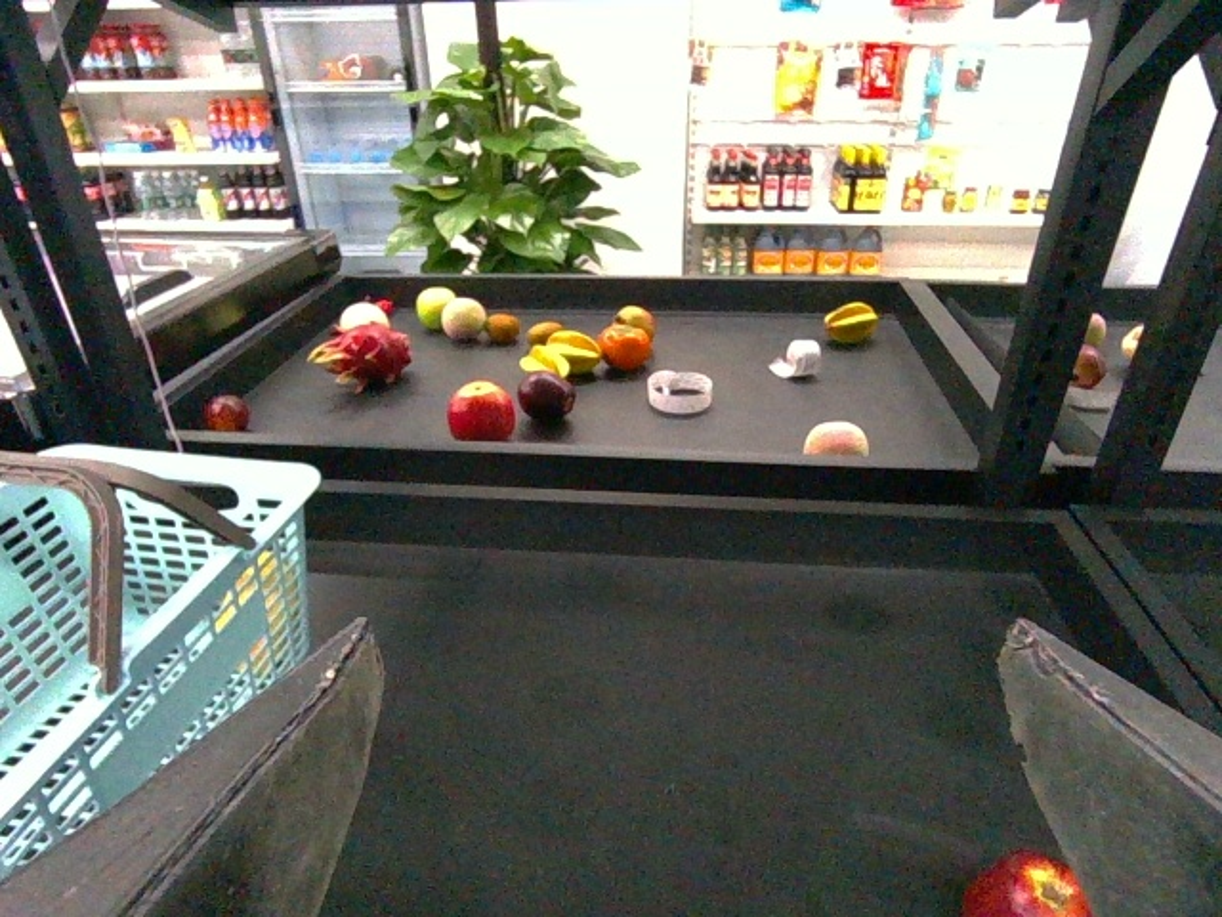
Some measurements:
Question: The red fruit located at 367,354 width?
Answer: Approx. 9.2 centimetres

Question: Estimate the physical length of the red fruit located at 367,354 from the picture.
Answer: Approx. 13.7 centimetres

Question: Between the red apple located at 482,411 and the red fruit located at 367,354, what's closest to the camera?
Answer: The red apple

